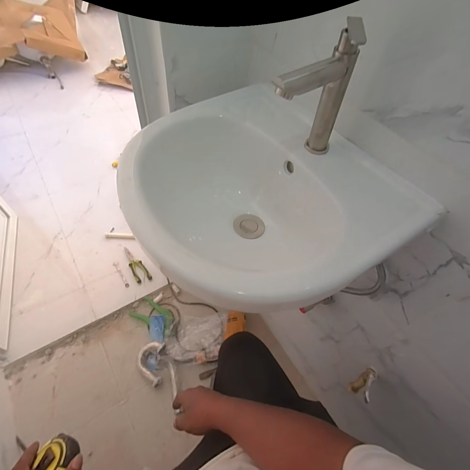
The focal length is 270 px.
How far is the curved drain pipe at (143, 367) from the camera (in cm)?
93.8
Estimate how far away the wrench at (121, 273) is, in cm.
111.5
